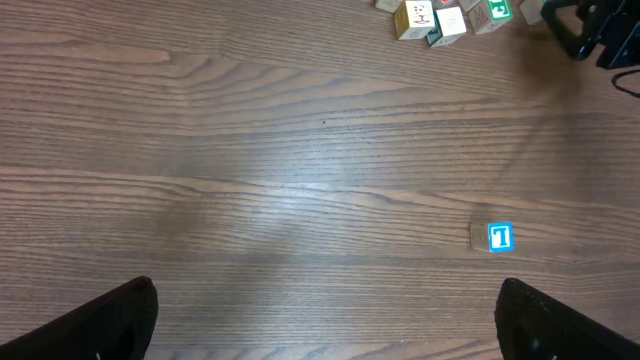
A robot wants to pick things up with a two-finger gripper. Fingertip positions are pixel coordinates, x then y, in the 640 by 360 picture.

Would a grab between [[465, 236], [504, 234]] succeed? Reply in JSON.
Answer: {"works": true}

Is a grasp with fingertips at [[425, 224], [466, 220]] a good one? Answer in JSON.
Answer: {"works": false, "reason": "misses"}

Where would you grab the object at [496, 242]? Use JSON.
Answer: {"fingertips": [[469, 252], [499, 218]]}

